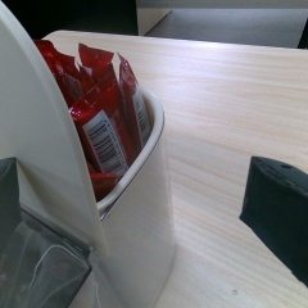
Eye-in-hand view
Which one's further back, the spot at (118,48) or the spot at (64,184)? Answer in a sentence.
The spot at (118,48) is the more distant one.

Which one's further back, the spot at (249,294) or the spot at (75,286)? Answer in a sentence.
The spot at (249,294) is the more distant one.

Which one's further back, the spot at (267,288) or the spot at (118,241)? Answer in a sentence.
The spot at (267,288) is the more distant one.

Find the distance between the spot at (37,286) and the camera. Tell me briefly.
Close to 11.0 centimetres.

